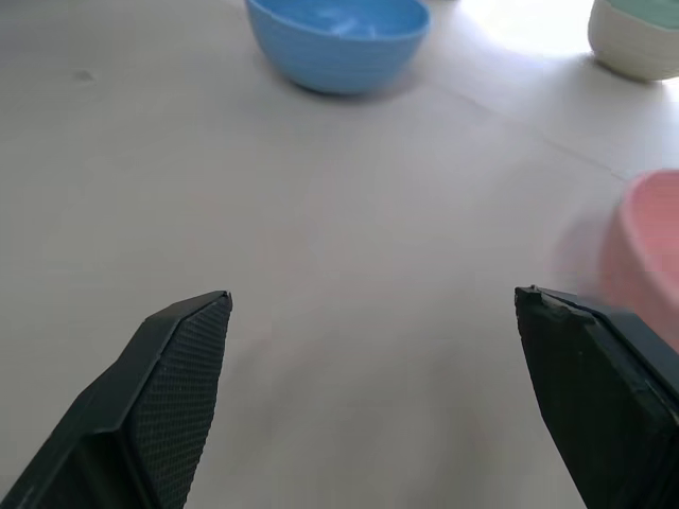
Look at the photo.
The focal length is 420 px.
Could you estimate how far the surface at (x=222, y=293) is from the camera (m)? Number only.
0.099

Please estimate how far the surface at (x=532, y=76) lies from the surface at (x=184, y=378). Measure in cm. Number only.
42.9

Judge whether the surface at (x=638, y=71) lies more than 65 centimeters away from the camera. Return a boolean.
False

